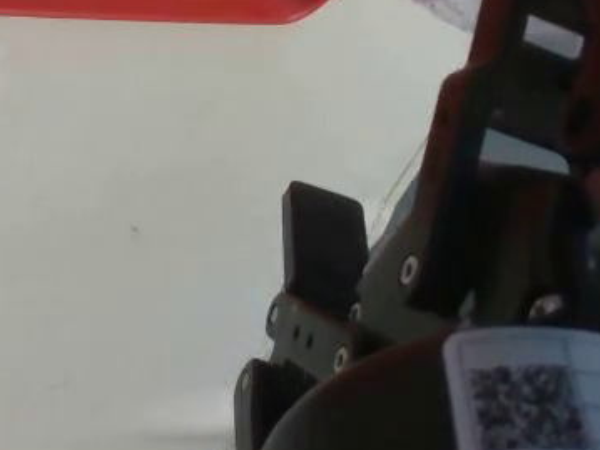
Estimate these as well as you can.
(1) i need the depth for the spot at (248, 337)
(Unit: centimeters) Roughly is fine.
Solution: Roughly 80 centimeters.
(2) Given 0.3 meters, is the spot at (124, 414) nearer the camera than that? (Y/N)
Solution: N.
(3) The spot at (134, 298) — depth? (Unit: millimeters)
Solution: The spot at (134, 298) sits about 650 millimeters away.
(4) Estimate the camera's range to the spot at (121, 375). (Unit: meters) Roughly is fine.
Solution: Looks like 0.71 meters.
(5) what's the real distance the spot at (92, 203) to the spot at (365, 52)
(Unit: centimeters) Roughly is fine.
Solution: roughly 20 centimeters
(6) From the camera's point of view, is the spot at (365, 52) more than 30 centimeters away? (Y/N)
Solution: Y.
